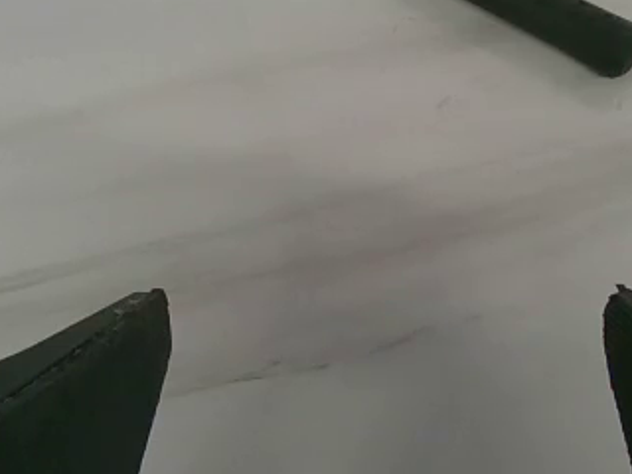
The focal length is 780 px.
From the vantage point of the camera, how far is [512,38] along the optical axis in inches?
9.83

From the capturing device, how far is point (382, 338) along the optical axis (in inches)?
8.25

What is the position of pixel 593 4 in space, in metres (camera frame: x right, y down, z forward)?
(0.087, -0.073, 0.233)

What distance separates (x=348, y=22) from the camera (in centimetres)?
26.3

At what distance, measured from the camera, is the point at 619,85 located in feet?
0.773

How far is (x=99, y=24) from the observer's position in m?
0.278

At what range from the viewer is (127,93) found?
0.262 meters

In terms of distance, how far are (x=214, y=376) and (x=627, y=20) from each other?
161mm

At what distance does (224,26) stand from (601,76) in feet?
0.422

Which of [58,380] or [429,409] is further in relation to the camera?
[429,409]

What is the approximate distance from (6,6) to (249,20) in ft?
0.303

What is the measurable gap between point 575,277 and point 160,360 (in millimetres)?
116

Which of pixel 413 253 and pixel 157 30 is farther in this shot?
pixel 157 30

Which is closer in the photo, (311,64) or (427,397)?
(427,397)

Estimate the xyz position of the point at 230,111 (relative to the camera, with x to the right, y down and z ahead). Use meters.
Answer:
(-0.027, -0.041, 0.252)

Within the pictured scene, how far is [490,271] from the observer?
21.3 centimetres

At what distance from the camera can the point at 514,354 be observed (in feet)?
0.662

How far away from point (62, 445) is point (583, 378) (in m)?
0.135

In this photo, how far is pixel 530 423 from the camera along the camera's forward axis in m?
0.193

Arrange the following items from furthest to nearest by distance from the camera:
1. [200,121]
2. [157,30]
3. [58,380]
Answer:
[157,30]
[200,121]
[58,380]

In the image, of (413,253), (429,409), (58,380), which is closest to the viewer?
(58,380)

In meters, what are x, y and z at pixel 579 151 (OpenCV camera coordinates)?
(0.080, -0.026, 0.227)
